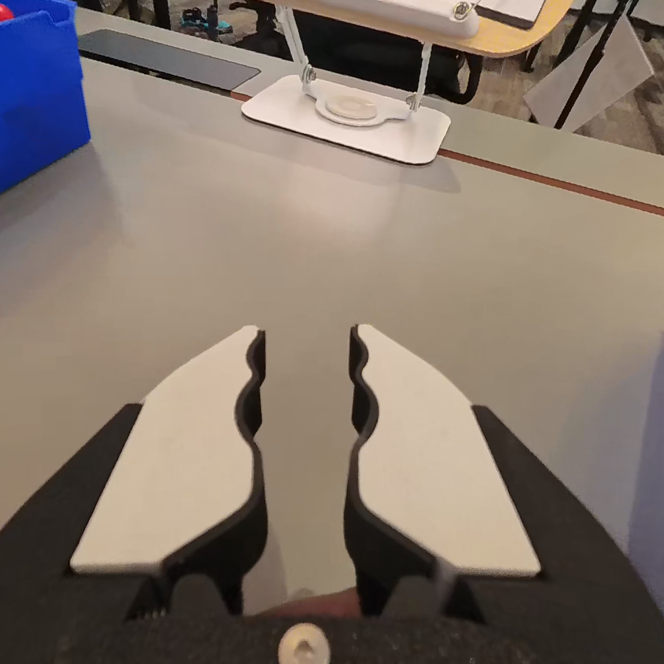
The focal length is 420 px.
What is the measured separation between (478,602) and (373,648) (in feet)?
0.059

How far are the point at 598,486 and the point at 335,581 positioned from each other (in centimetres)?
15.2

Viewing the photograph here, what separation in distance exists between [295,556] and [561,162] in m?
0.527

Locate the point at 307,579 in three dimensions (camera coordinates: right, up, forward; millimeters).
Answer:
(-11, -107, 172)

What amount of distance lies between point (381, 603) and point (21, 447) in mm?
182

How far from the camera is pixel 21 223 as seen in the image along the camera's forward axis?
305mm

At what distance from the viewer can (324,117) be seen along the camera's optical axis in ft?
1.666

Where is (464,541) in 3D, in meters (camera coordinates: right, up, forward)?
(0.020, -0.033, 0.065)

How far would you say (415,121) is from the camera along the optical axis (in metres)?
0.539

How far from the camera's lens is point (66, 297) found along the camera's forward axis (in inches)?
10.29

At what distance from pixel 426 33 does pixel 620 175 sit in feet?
0.972

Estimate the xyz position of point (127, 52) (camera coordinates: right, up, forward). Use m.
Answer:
(-0.277, 0.370, 0.578)

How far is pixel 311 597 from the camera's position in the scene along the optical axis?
0.167 meters

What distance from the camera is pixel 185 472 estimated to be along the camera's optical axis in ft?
0.242

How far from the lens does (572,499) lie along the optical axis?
73 millimetres

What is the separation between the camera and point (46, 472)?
0.185 m

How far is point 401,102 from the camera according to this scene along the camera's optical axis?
56.6cm
